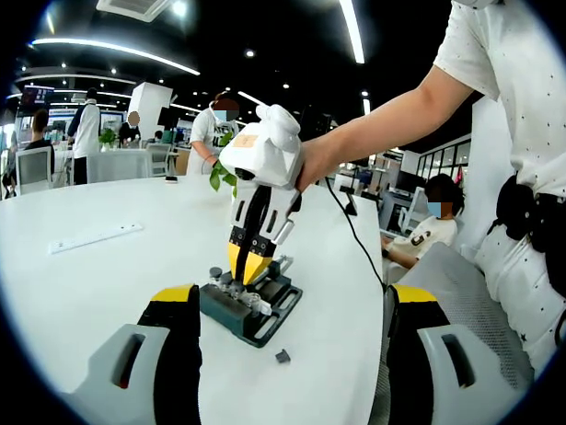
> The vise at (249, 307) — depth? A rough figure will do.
231 mm.
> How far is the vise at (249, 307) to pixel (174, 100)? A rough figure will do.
6499 mm.
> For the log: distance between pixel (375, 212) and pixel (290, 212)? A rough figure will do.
1120 mm.
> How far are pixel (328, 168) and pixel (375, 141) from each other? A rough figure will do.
82 mm.
